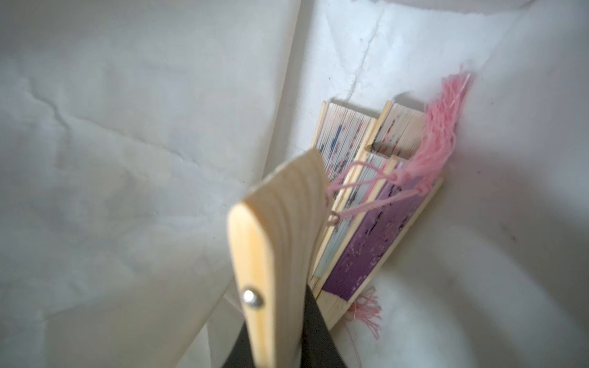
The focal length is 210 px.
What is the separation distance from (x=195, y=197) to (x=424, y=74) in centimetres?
16.0

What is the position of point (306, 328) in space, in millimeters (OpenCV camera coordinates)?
(7, 48, 72)

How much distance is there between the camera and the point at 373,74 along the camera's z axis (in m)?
0.125

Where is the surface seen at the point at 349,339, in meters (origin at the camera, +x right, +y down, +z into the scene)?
(0.052, 0.123, 0.172)

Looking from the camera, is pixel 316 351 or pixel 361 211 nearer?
pixel 316 351

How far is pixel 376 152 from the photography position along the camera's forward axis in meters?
0.134

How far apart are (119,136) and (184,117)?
3.4cm

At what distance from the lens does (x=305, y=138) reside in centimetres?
16.3

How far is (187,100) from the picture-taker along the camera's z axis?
0.121 meters

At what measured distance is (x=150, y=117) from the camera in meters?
0.111

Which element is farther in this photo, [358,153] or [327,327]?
[358,153]

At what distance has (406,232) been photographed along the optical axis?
0.491 feet

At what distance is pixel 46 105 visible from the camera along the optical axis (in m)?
0.082

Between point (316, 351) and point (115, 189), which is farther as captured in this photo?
point (115, 189)

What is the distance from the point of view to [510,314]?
101mm

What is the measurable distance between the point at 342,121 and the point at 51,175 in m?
0.154

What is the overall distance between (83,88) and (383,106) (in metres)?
0.153
